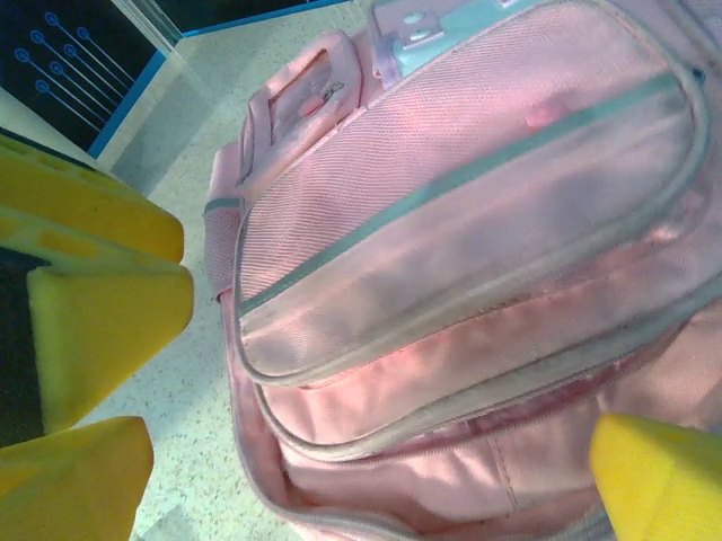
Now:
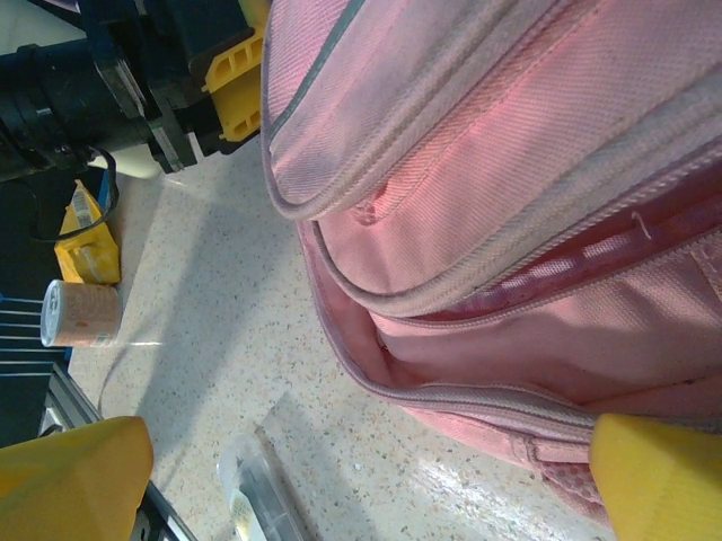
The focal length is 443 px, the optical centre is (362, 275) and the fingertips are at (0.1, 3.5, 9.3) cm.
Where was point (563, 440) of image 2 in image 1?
out of view
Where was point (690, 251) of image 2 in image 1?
[488, 439]
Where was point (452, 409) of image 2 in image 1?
[335, 529]
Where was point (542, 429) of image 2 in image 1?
out of view
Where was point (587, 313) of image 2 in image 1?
[430, 469]
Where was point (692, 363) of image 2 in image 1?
[483, 510]
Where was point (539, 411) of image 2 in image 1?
[395, 535]
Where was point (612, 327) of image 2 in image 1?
[442, 480]
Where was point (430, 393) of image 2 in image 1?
[319, 516]
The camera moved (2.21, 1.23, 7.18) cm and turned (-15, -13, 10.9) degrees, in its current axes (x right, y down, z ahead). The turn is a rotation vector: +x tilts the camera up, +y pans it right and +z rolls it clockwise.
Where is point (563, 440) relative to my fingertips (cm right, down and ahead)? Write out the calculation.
In image 1: out of view, so can't triangulate
Depth: about 12.1 cm
Right of the camera = (x - centre x) * depth / focal length = (563 - 362) * 12.1 / 443 = 5.5 cm
Down from the camera = (y - centre y) * depth / focal length = (440 - 275) * 12.1 / 443 = 4.5 cm
Offset = (right, down, depth) - fingertips = (5.5, 4.5, 12.1) - (0.1, 3.5, 9.3) = (5.4, 1.0, 2.8) cm
Between the fingers? no
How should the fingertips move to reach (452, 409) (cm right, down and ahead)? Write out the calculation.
In image 1: (335, 529)
Lens distortion: small, but the shift is too small to rely on once the turn is undone
Depth: about 14.6 cm
Right of the camera = (x - centre x) * depth / focal length = (452 - 362) * 14.6 / 443 = 3.0 cm
Down from the camera = (y - centre y) * depth / focal length = (409 - 275) * 14.6 / 443 = 4.4 cm
Offset = (right, down, depth) - fingertips = (3.0, 4.4, 14.6) - (0.1, 3.5, 9.3) = (2.9, 0.9, 5.3) cm
Between the fingers? no
